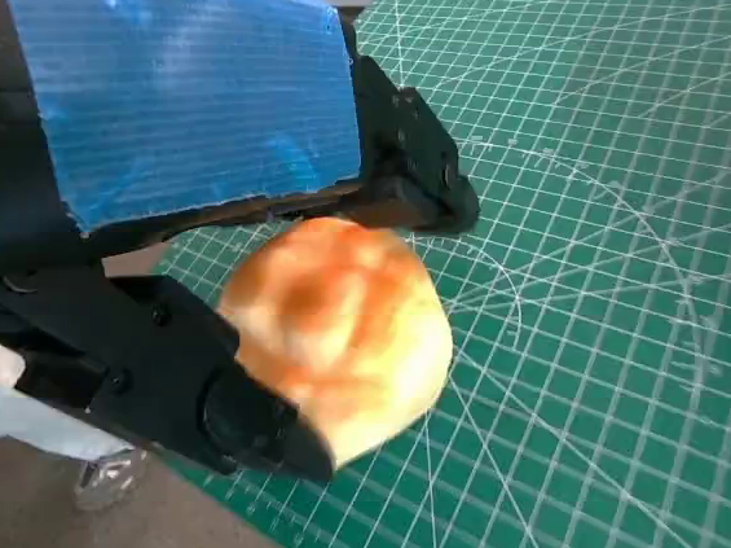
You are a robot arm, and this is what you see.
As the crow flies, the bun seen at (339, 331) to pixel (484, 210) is 9.3 cm.
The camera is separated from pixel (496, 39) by 26.1 cm.
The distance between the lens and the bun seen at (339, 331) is 13.9 cm.
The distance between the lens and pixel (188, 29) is 6.1 cm.
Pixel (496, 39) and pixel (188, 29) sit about 23.6 cm from each other.
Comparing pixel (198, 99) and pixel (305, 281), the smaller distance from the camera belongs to pixel (198, 99).
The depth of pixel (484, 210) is 20.3 cm.
